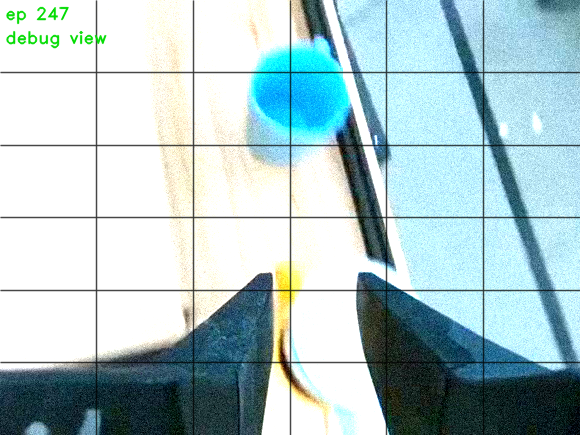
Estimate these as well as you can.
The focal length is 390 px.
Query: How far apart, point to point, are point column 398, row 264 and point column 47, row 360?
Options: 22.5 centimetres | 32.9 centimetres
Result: 32.9 centimetres
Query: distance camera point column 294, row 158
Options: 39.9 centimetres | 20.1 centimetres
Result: 39.9 centimetres
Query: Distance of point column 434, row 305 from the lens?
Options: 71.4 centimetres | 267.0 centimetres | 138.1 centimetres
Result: 138.1 centimetres
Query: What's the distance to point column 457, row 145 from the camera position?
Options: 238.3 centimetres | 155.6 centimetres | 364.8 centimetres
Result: 155.6 centimetres
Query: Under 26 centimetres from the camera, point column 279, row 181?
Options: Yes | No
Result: No
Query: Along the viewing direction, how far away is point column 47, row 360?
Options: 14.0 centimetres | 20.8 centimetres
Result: 20.8 centimetres
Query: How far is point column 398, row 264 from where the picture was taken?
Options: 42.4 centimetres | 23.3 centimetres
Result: 42.4 centimetres
